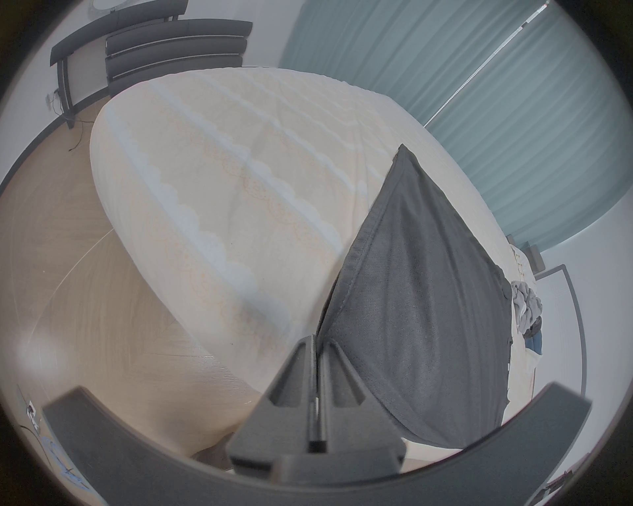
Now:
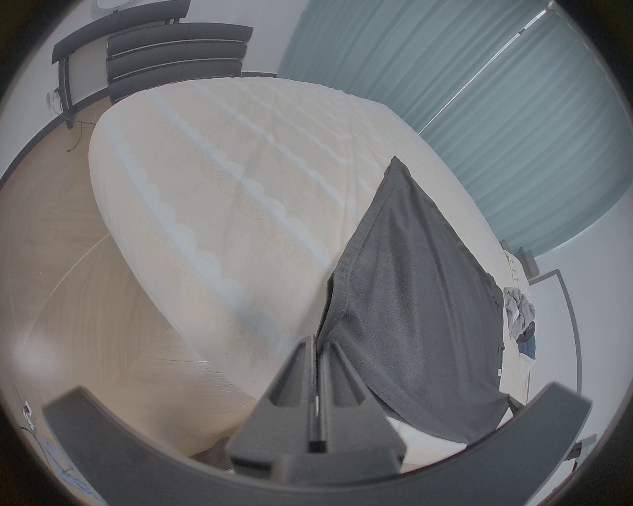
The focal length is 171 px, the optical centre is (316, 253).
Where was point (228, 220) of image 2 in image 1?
[234, 201]
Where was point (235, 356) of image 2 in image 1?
[241, 347]
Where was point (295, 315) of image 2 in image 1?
[307, 301]
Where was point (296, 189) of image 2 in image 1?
[305, 171]
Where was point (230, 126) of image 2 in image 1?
[234, 111]
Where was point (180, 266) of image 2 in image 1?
[182, 249]
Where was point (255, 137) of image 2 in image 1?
[261, 121]
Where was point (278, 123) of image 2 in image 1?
[284, 109]
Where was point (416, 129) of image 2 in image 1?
[420, 121]
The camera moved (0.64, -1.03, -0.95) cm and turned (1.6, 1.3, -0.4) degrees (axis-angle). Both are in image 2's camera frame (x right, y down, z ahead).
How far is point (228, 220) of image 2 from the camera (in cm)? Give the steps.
In image 1: (234, 201)
Lens distortion: too large to triangulate
Depth ≈ 12.7 cm
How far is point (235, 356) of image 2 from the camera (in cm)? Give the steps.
In image 1: (241, 347)
Lens distortion: too large to triangulate
Depth ≈ 10.1 cm
